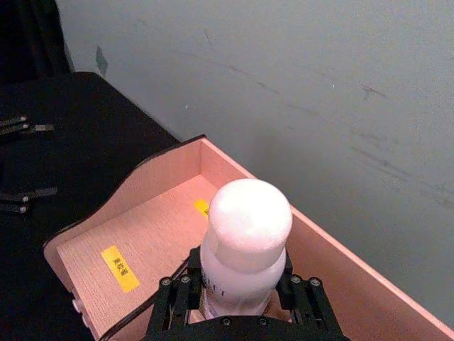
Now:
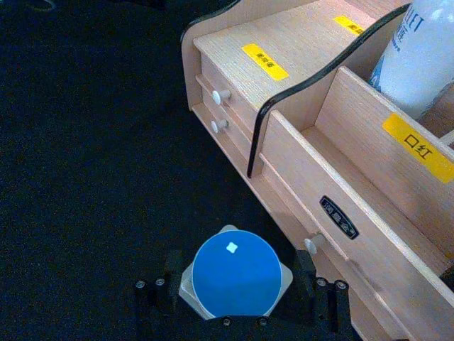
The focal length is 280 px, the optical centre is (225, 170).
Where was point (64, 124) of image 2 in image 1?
out of view
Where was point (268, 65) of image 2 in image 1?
[122, 272]
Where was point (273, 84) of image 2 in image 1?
[122, 298]
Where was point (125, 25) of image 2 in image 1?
[19, 191]
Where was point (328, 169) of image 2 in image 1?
out of view
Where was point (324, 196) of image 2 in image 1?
out of view
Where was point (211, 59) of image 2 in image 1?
[69, 272]
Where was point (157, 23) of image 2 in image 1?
[53, 186]
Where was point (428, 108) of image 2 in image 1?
hidden
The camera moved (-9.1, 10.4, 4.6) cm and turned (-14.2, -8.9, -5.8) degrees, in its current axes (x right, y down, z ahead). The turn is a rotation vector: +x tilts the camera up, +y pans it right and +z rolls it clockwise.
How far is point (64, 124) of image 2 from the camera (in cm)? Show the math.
Same point in image 1: out of view, so can't triangulate
Depth by eye ≈ 28.9 cm
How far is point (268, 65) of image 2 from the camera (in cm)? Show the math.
Same point in image 1: (122, 272)
Lens distortion: small
Without the rotation = (122, 272) rotated by (14.2, 8.9, 5.8) degrees = (168, 188)
Shift in y = 188 − 65 = 123 px
Pixels from centre = 188 − 170 = 18 px
Depth = (focal length × move down − pixels from centre × move ahead) / shift = (280 × 10.4 − 18 × 4.6) / 123 = (2912 − 82.8) / 123 = 2829.2 / 123 = 23.0 cm
